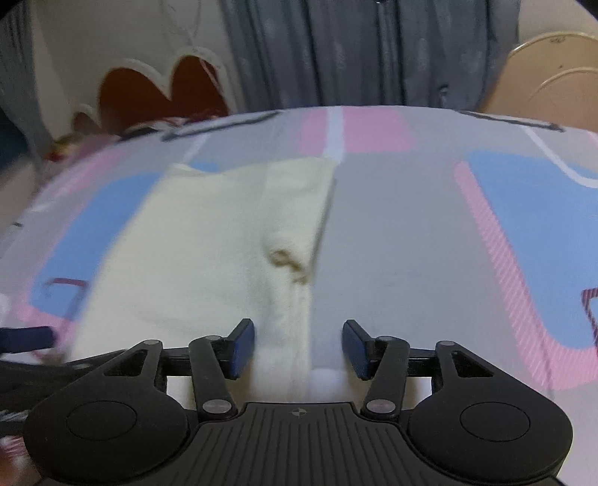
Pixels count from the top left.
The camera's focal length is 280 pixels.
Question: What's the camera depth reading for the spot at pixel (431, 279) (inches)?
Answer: 7.0

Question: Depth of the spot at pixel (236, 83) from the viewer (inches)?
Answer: 44.8

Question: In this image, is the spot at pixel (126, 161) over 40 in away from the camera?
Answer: No

